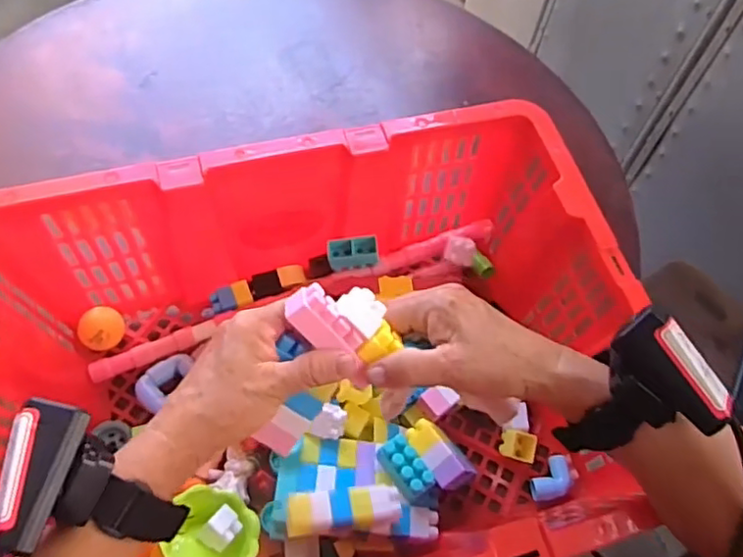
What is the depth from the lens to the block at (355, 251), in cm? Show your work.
Edges: (327, 257), (377, 249)
Physical size across the line of sight ≈ 4.9 cm
Size in the image = √((377 - 327)² + (257 - 249)²) = 51 px
Focal length ≈ 620 px
Distance from the camera = focal length × physical size / size in the image = 620 × 4.9 / 51 = 59.6 cm
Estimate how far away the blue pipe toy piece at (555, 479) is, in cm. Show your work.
Edges: (552, 455), (552, 500)
Physical size across the line of sight ≈ 4.0 cm
Size in the image = 500 - 455 = 45 px
Distance from the camera = focal length × physical size / size in the image = 620 × 4.0 / 45 = 55.1 cm
